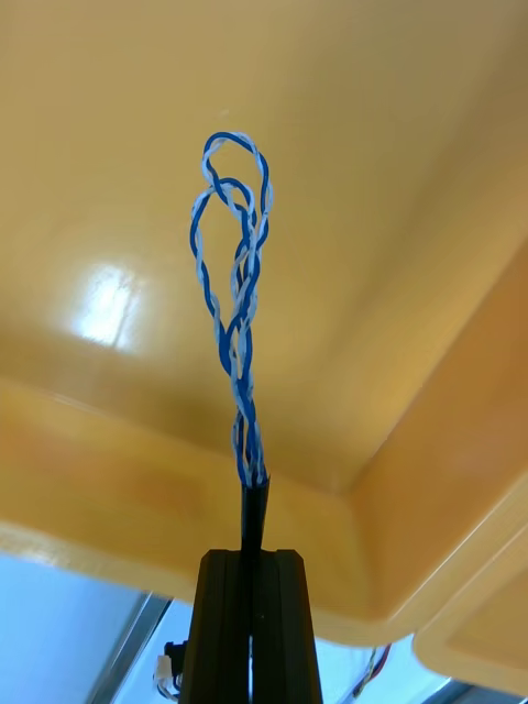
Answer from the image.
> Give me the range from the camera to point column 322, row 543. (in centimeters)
19.5cm
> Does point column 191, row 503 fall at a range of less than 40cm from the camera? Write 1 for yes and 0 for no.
1
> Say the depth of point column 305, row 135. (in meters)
0.151m
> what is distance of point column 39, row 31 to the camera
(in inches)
5.4in
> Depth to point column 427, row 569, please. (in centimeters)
16.3cm
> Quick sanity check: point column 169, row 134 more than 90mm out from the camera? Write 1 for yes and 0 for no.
1
